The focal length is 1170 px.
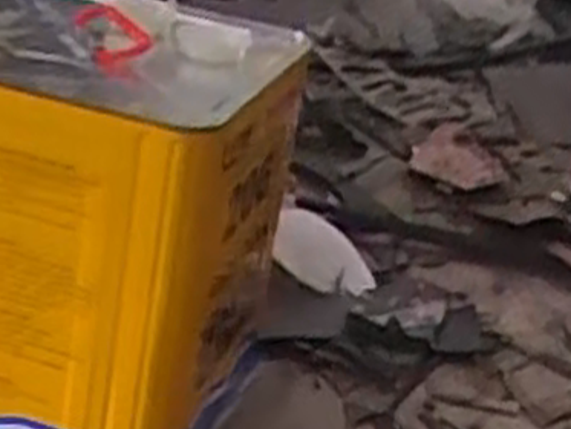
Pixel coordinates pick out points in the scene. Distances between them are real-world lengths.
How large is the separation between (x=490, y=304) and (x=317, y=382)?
0.201 meters

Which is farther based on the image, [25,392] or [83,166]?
[25,392]

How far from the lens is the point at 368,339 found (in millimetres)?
907

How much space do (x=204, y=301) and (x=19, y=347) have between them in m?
0.110

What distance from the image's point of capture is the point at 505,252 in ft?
3.469

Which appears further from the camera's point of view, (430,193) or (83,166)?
(430,193)

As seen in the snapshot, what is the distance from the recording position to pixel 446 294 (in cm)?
96.0

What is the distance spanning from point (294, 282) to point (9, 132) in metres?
0.402

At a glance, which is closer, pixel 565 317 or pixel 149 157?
pixel 149 157

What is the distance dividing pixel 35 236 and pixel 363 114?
69.9 cm

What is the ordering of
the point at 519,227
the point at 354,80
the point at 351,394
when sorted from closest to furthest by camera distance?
the point at 351,394, the point at 519,227, the point at 354,80

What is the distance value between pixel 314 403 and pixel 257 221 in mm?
175

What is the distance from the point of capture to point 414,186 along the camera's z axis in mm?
1156

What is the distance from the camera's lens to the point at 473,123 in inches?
50.31

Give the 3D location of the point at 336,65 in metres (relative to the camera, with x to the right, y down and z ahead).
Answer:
(0.057, -0.169, 1.352)

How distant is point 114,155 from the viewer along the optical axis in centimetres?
59.5

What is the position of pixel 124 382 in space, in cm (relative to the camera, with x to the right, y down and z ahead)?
(-8.9, 9.3, 64.5)

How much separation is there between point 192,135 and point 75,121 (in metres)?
0.061

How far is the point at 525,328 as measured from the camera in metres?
0.967

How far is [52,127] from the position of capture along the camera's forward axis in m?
0.594

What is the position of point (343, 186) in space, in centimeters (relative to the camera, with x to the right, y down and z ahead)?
(5.5, -2.7, 113.7)

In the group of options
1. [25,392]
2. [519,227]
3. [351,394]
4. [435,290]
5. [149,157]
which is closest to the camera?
[149,157]

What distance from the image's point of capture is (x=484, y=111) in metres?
1.297
